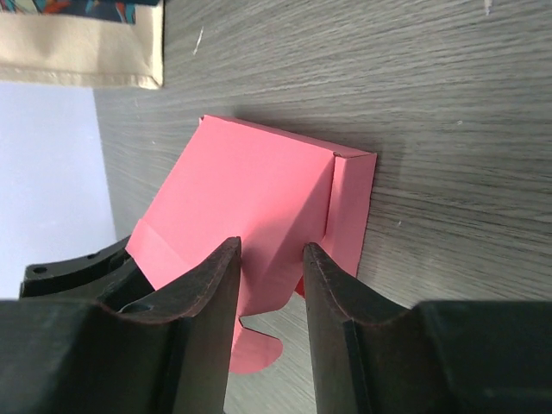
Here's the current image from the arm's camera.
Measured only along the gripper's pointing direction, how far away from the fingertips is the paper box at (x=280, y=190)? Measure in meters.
0.021 meters forward.
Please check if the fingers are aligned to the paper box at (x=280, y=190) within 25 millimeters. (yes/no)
Yes
